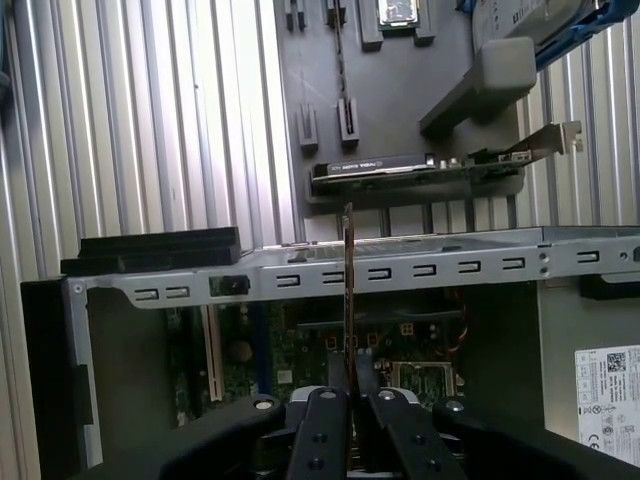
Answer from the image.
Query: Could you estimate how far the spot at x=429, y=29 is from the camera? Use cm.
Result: 33.8 cm
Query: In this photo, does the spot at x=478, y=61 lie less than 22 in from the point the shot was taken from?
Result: Yes
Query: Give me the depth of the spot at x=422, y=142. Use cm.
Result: 35.2 cm
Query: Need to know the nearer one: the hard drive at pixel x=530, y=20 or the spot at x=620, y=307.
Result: The spot at x=620, y=307
